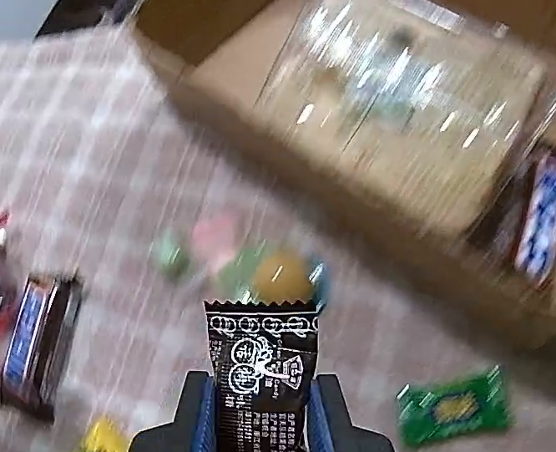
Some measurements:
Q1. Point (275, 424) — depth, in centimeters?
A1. Approximately 11.7 centimeters

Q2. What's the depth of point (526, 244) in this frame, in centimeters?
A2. Approximately 19.3 centimeters

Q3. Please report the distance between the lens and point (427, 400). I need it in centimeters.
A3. Approximately 19.9 centimeters

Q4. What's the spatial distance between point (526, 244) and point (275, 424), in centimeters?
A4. Approximately 13.3 centimeters

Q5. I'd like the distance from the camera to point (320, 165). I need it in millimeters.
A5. Approximately 193 millimeters

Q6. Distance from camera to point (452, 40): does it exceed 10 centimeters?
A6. Yep

